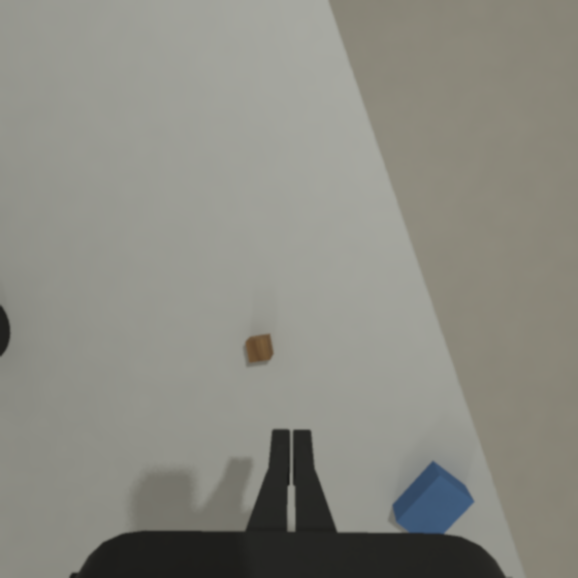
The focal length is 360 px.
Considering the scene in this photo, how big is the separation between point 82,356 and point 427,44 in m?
1.028

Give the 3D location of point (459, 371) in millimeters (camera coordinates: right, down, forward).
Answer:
(465, 223, 986)

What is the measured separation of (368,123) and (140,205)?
0.810 ft

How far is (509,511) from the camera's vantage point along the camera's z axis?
1013mm

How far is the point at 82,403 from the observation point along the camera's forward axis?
1.371 ft

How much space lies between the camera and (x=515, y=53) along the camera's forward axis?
885 millimetres

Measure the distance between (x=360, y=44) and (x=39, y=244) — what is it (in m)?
0.901

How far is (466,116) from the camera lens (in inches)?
35.97

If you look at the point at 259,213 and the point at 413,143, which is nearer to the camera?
the point at 259,213

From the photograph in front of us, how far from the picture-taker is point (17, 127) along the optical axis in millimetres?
390

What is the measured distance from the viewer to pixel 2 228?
0.405 m

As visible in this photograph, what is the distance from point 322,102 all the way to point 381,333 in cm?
23.5

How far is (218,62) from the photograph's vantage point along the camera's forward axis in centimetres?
35.8

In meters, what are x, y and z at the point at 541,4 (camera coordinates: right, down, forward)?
(0.604, -0.681, 0.867)

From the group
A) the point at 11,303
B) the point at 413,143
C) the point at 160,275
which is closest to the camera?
the point at 160,275

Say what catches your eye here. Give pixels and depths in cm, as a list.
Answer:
- block (431,502): 35.6 cm
- cube (259,348): 36.2 cm

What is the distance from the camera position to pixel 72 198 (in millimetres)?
391

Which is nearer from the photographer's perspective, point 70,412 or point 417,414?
point 417,414
